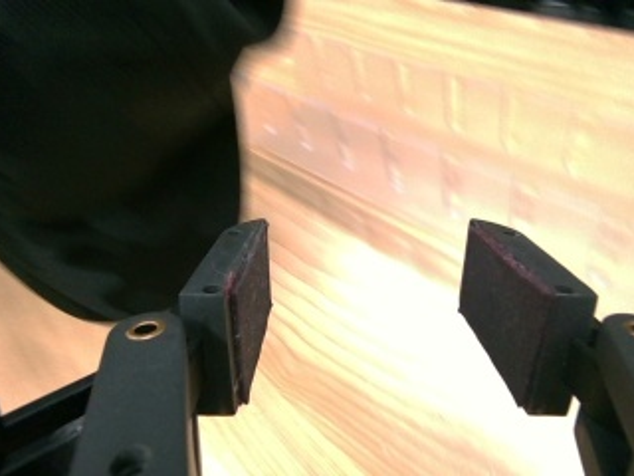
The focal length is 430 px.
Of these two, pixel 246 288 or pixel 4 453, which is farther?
pixel 246 288

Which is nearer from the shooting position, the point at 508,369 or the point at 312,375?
the point at 508,369

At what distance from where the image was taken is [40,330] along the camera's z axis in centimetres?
27.1

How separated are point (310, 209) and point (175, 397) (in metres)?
0.236

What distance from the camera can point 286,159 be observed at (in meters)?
0.324

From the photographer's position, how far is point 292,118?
0.299 meters

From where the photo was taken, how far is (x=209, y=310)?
0.074 meters

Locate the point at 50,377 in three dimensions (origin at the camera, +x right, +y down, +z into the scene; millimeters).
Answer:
(-151, 79, 248)

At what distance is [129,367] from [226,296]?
19 mm

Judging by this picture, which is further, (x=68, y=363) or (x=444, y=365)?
(x=68, y=363)

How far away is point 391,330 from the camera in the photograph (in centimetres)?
22.4

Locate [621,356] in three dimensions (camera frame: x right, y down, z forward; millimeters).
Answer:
(44, 17, 61)

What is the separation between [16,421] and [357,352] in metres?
0.172

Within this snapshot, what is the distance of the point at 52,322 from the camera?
27.3cm

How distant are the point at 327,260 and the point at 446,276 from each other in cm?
7.0

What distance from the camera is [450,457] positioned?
0.183 meters

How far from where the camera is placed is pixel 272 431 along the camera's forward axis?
20.6 cm

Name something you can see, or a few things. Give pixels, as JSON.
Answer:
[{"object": "cap", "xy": [72, 149]}]
